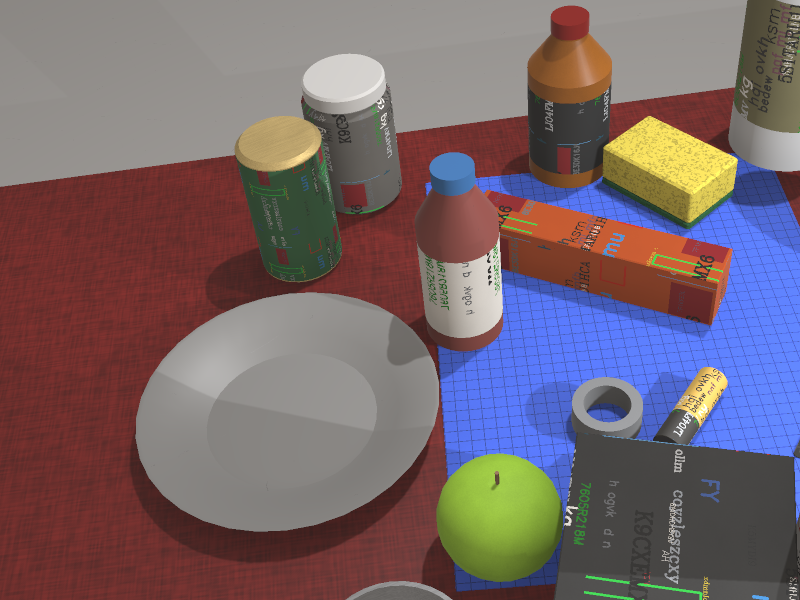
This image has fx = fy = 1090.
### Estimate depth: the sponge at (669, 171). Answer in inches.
34.2 inches

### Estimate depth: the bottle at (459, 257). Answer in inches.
29.1 inches

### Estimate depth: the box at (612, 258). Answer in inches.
31.5 inches

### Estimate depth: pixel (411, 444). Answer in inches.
28.7 inches

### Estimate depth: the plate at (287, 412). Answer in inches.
30.6 inches

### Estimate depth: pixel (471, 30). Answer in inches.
110.7 inches

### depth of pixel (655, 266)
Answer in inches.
31.0 inches

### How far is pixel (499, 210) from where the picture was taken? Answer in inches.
33.4 inches

